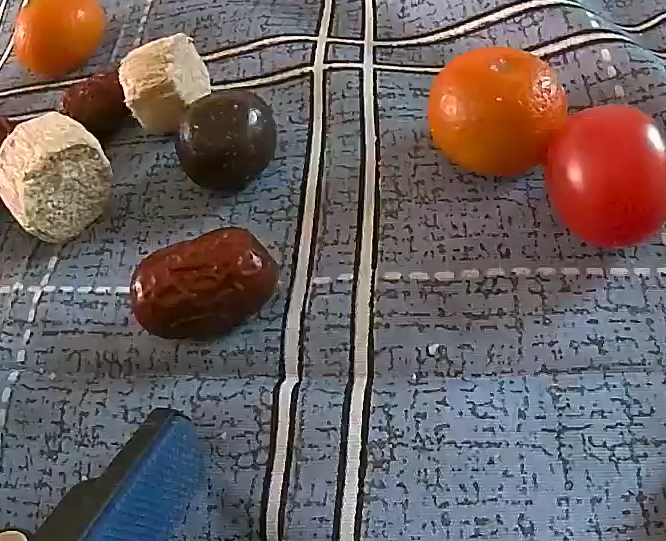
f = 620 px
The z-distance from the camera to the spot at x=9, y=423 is 13 cm.
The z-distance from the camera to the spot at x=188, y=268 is 13 cm.
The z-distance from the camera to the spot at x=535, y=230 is 14 cm.
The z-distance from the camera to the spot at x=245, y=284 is 13 cm.
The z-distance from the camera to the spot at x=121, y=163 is 17 cm.
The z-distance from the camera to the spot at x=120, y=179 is 17 cm.
